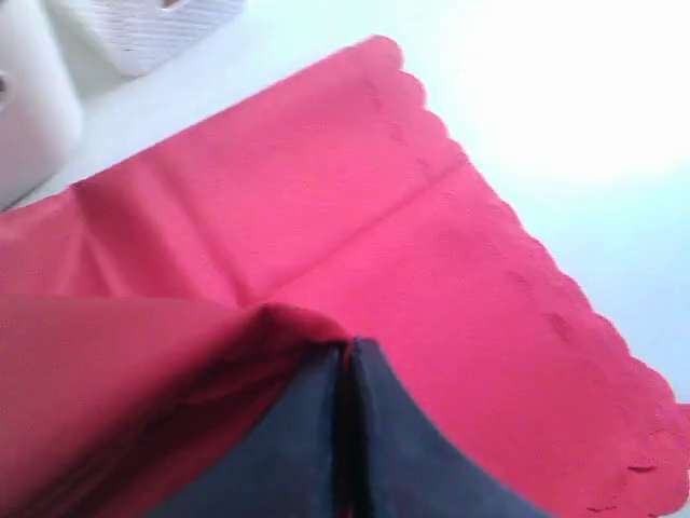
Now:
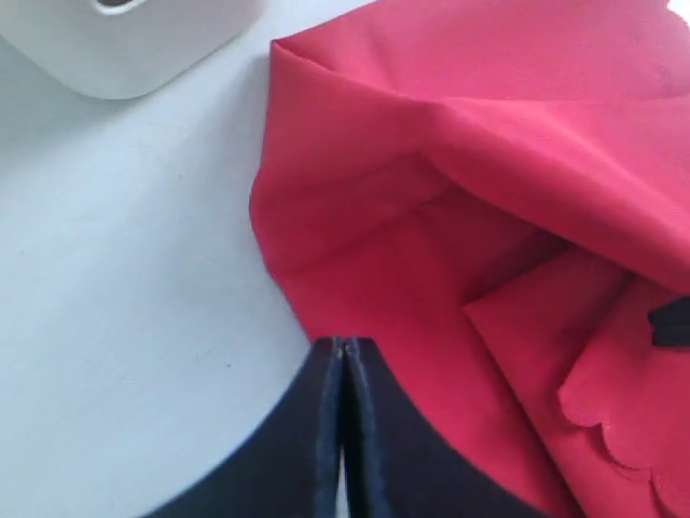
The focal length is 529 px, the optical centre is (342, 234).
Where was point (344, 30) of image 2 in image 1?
[132, 165]
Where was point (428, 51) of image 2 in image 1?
[211, 170]
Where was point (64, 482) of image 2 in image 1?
out of view
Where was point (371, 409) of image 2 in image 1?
on the gripper
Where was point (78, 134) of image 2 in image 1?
out of view
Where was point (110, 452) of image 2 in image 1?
out of view
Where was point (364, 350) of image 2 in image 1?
on the gripper
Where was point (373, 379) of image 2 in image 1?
on the gripper
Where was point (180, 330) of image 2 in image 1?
out of view
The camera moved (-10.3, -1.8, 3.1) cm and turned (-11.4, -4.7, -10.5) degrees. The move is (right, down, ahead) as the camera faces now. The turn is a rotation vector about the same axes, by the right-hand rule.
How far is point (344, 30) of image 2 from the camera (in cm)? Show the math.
Same point in image 1: (132, 165)
Lens distortion: small
With the camera's turn undone = (132, 165) rotated by (11.4, 4.7, 10.5) degrees = (197, 23)
Disparity in x = 197 - 344 = -147 px
Pixels from centre = 197 - 342 = -145 px
Depth = (focal length * move right - pixels from centre * move ahead) / disparity = (529 * (-10.3) - (-145) * 3.1) / (-147) = (-5448.7 - (-449.5)) / (-147) = -4999.2 / (-147) = 34.0 cm
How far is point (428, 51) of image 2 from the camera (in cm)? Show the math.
Same point in image 1: (211, 170)
Lens distortion: small
With the camera's turn undone = (211, 170) rotated by (11.4, 4.7, 10.5) degrees = (275, 41)
Disparity in x = 275 - 428 = -153 px
Pixels from centre = 275 - 342 = -67 px
Depth = (focal length * move right - pixels from centre * move ahead) / disparity = (529 * (-10.3) - (-67) * 3.1) / (-153) = (-5448.7 - (-207.7)) / (-153) = -5241 / (-153) = 34.3 cm
